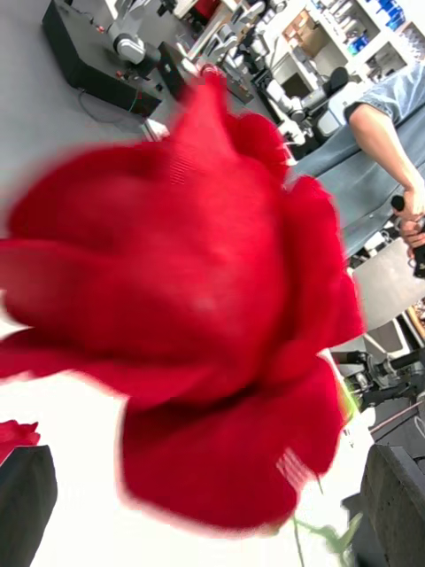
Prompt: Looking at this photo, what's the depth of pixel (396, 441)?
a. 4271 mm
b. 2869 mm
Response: b. 2869 mm

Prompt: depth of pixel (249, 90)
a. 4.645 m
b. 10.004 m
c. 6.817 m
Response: a. 4.645 m

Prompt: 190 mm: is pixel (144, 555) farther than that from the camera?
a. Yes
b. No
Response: a. Yes

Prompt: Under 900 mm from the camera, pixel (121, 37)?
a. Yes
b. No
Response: b. No

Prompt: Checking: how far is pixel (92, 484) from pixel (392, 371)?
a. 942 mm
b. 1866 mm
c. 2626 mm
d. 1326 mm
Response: a. 942 mm

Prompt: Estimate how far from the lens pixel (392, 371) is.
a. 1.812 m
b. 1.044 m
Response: b. 1.044 m

